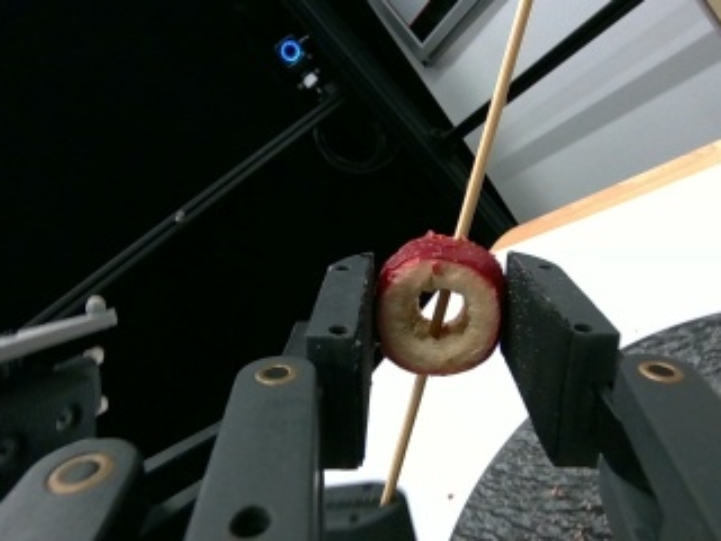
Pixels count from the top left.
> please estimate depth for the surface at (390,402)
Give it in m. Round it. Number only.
0.5
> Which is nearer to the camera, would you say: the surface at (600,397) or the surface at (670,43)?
surface at (600,397)
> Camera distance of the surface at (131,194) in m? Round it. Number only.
1.3
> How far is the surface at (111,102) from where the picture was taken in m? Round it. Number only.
1.3
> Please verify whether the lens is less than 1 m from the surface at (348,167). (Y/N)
N
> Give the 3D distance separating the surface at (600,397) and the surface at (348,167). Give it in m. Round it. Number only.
1.6
